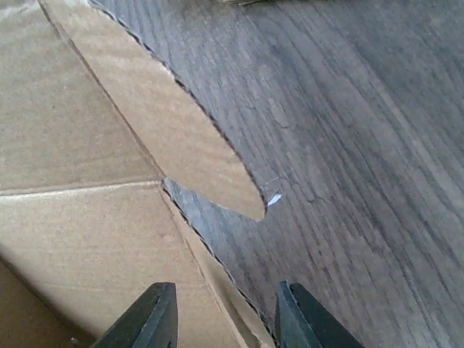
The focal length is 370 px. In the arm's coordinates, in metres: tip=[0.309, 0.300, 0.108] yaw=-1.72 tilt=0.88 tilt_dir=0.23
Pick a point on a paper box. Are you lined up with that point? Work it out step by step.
Paper box: pixel (55, 148)
Spot straight below the gripper: (306, 307)
Error right in the image ≈ -0.039 m
Error up in the image ≈ 0.041 m
Image right, in the arm's axes = (cos(yaw), sin(yaw)) = (cos(-1.72), sin(-1.72)) = (-0.149, -0.989)
Image up, in the arm's axes = (-sin(yaw), cos(yaw)) = (0.989, -0.149)
Move = error right · image right + error up · image up = -0.039 · (-0.149, -0.989) + 0.041 · (0.989, -0.149) = (0.046, 0.032) m
New position = tip + move = (0.309, 0.300) + (0.046, 0.032) = (0.355, 0.332) m
Distance to move = √(0.046² + 0.032²) = 0.056 m
Lined up (within 0.02 m)? 0.056 ≥ 0.02, so no
